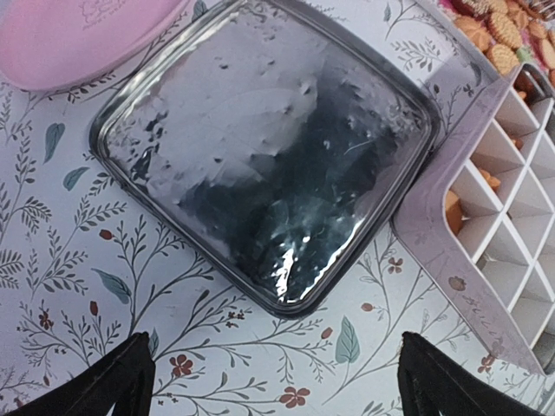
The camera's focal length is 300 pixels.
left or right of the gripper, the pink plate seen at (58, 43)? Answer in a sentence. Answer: The lateral correction needed for the pink plate is to the left.
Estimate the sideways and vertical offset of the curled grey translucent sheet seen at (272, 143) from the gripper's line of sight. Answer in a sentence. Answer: Relative to where the gripper currently aims, the curled grey translucent sheet lies 0 centimeters left and 4 centimeters up.
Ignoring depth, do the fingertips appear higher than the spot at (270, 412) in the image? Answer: Yes.
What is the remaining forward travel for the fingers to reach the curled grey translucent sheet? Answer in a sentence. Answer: In the pointing direction, the distance still to close between the jaws and the curled grey translucent sheet is 12 centimeters.
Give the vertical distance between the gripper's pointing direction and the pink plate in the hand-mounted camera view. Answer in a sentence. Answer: The vertical component of the pink plate's offset from the gripper axis, in the wrist image, is 13 centimeters up.
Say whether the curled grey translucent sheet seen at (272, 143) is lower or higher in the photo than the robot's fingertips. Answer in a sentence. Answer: In the photo, the curled grey translucent sheet seen at (272, 143) appears higher than the robot's fingertips.
